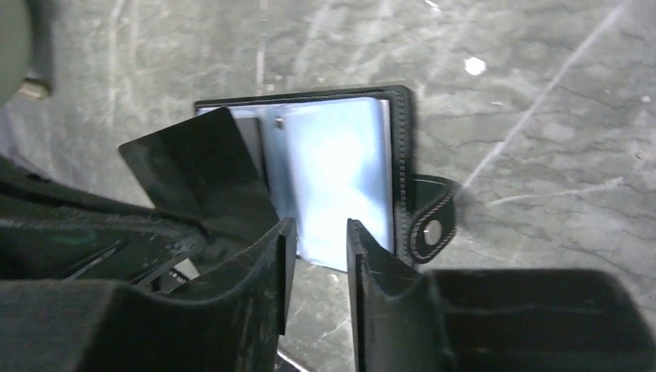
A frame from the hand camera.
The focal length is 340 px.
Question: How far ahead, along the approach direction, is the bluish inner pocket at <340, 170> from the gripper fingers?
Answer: 1.4 inches forward.

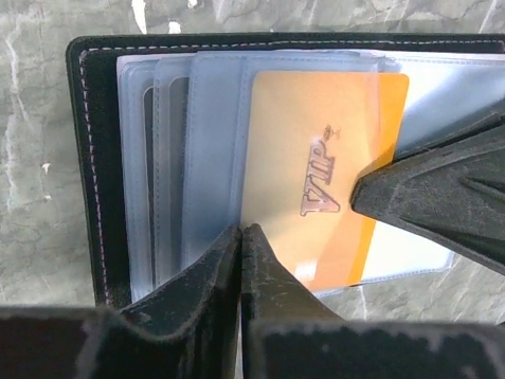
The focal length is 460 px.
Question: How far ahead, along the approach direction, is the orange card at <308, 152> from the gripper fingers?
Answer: 0.8 inches forward.

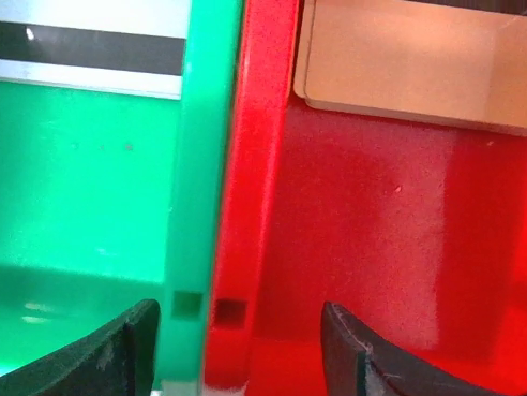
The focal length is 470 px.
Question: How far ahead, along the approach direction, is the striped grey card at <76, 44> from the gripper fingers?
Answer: 3.1 inches forward.

